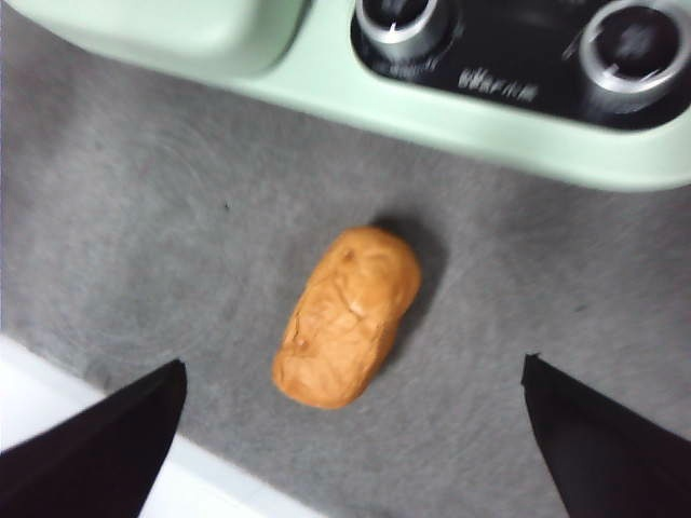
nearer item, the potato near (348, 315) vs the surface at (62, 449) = surface at (62, 449)
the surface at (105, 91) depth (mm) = 325
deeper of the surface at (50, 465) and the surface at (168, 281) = surface at (168, 281)
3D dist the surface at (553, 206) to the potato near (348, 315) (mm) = 110
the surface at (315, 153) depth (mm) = 273
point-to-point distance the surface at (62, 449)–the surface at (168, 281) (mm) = 234
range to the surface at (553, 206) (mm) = 232
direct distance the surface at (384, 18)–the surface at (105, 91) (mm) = 225
